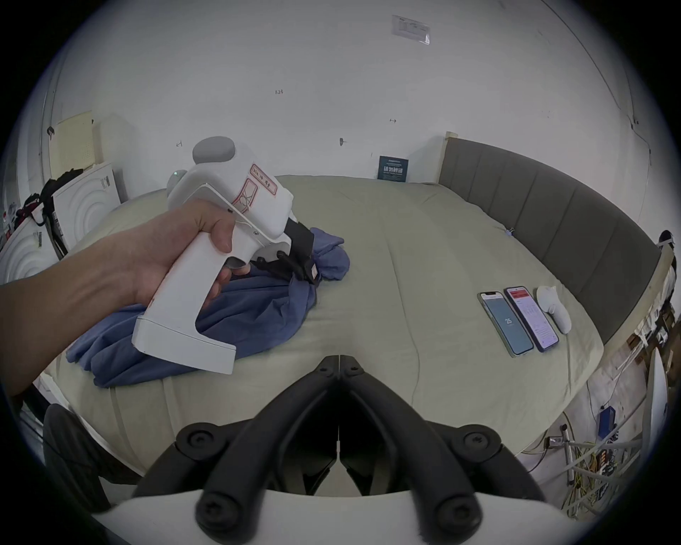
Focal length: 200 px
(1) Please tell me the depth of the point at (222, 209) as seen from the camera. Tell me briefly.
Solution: It's 14.4 centimetres away.
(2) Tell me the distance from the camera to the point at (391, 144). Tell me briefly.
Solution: About 95.3 centimetres.
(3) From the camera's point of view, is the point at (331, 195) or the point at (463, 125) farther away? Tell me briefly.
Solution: The more distant is the point at (463, 125).
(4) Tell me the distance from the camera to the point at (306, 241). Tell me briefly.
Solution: 25.2 centimetres or so.
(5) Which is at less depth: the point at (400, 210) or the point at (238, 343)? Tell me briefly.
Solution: The point at (238, 343), it seems.
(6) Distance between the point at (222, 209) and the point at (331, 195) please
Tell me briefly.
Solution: About 57.5 centimetres.
